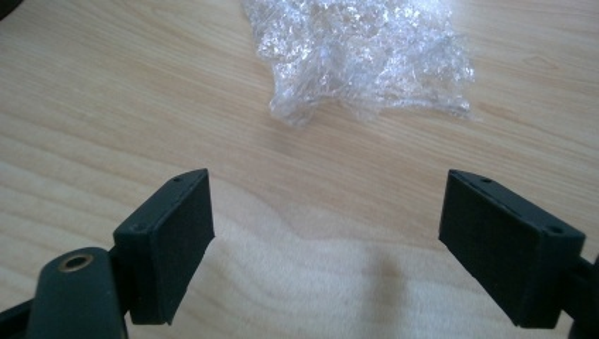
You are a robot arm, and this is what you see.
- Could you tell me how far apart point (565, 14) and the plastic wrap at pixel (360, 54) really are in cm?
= 17.8
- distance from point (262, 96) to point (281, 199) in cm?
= 6.1
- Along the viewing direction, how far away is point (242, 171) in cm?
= 13.7
